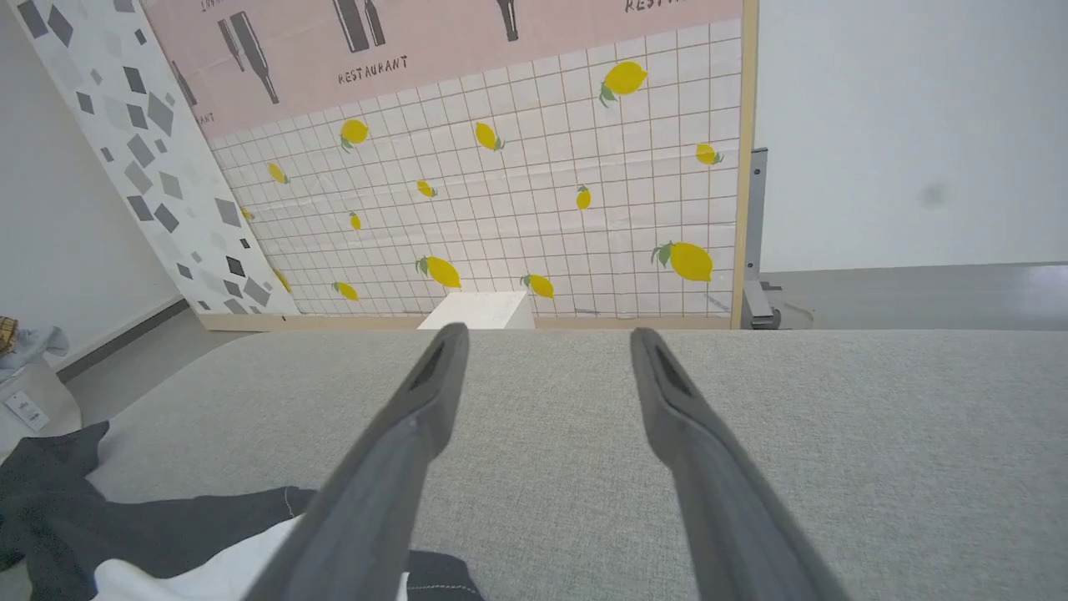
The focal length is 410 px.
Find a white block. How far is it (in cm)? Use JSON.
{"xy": [484, 310], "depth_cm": 95.8}
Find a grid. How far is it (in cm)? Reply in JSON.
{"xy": [502, 224], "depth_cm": 92.1}
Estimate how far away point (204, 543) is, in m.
0.269
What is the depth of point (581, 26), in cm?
68.7
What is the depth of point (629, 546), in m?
0.217
